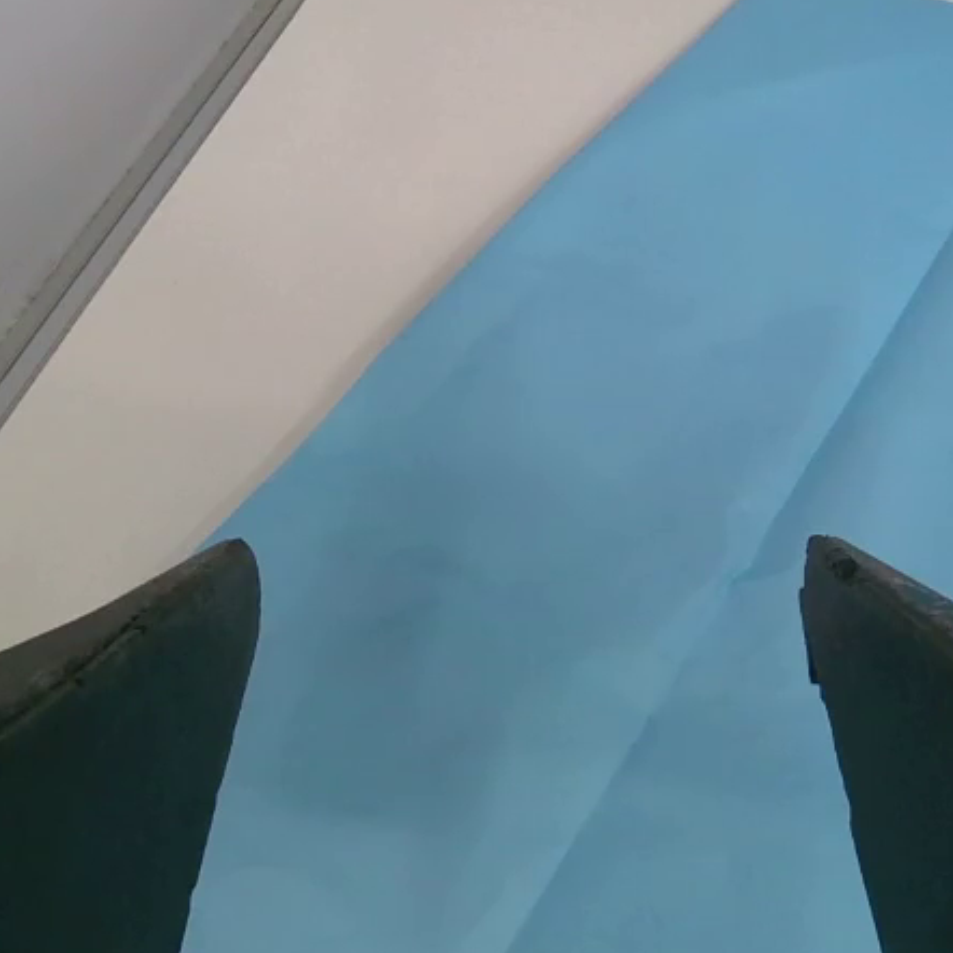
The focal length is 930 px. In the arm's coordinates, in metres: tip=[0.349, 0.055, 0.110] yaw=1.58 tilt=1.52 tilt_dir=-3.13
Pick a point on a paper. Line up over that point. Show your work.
Paper: pixel (930, 298)
Going straight down, the gripper lands at: (536, 768)
Gap right in the image ≈ 0.139 m
Gap up in the image ≈ 0.163 m
Image right, in the arm's axes = (cos(yaw), sin(yaw)) = (cos(1.58), sin(1.58)) = (-0.009, 1.000)
Image up, in the arm's axes = (-sin(yaw), cos(yaw)) = (-1.000, -0.009)
Move = gap right × image right + gap up × image up = 0.139 × (-0.009, 1.000) + 0.163 × (-1.000, -0.009) = (-0.164, 0.138) m
Target = tip + move = (0.349, 0.055) + (-0.164, 0.138) = (0.185, 0.193) m
Length of the move = √((-0.164)² + 0.138²) = 0.214 m
Lined up to begin with (within 0.02 m)? 0.214 ≥ 0.02, so no
